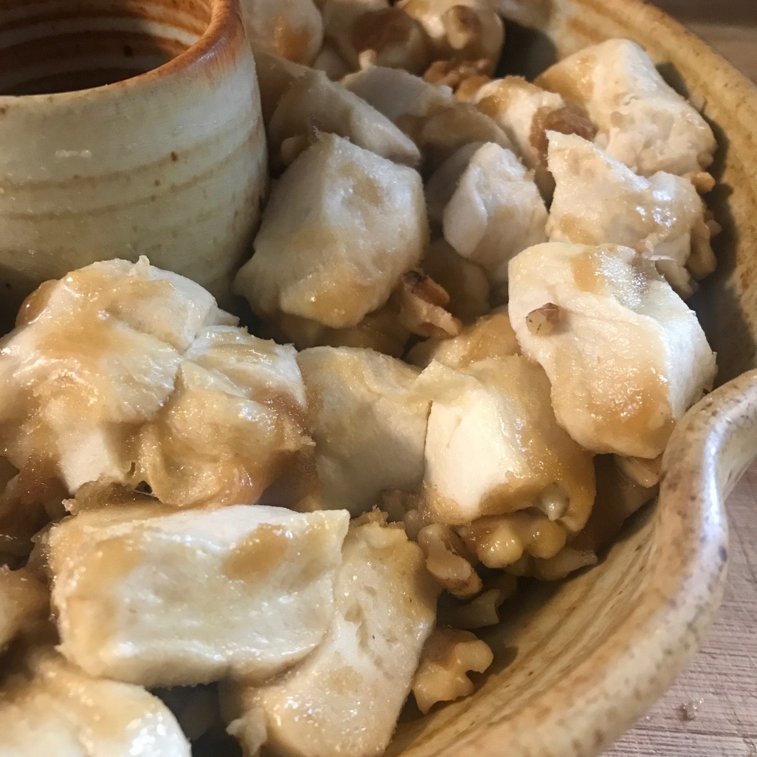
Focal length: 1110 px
Prompt: Find the depth of the biscuit dough chunk seen at (193, 591).
Response: It's 0.179m away.

Prompt: Tell me how wide the biscuit dough chunk seen at (193, 591) is.
Response: It measures about 0.028m.

Prompt: will need to grip the walnut piece seen at (449, 667), how wide is it
Response: 0.011m

Prompt: How big is the biscuit dough chunk seen at (193, 591) along its longest side?
Response: About 0.045m, I think.

